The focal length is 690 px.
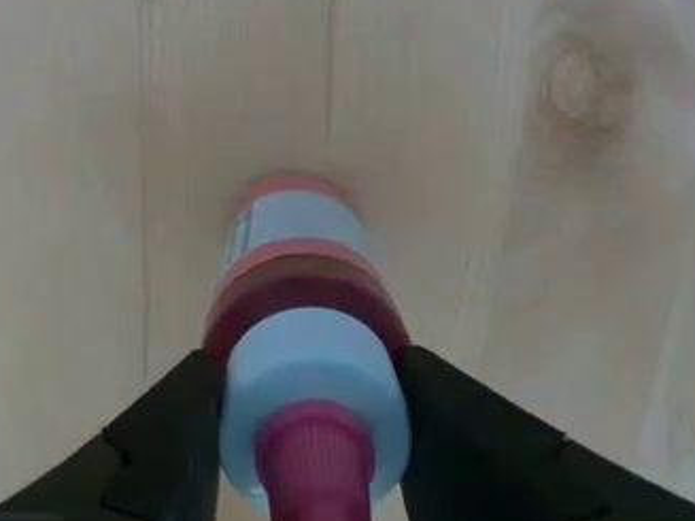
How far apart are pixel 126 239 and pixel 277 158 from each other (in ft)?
0.157

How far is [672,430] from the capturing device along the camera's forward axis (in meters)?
0.225

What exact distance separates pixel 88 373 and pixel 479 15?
0.480 feet

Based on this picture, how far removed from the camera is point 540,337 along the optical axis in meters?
0.210

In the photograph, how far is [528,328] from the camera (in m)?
0.208

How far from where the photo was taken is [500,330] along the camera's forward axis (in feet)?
0.681

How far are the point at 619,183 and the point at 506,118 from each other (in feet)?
0.118

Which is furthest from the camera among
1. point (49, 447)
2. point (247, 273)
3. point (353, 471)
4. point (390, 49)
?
point (49, 447)

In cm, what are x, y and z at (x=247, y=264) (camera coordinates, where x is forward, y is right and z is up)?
(12.3, -1.8, -0.1)

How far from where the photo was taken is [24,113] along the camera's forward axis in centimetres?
17.2

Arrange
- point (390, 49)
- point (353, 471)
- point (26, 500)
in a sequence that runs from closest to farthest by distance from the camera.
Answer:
point (26, 500), point (353, 471), point (390, 49)

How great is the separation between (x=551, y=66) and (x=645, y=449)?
12.0cm

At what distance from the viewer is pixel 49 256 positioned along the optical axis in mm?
185

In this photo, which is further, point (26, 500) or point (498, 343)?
point (498, 343)

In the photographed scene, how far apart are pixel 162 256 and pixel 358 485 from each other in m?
0.120

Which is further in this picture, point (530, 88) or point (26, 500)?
point (530, 88)

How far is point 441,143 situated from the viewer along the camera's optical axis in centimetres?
18.8

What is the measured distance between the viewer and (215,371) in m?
0.093

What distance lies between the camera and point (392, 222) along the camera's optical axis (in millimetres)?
194

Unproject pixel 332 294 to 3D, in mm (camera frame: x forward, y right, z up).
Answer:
(109, -3, -5)

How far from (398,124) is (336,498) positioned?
121 millimetres

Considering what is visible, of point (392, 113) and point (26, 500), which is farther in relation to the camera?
point (392, 113)

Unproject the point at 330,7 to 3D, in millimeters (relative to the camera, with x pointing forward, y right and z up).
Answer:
(174, -5, 63)
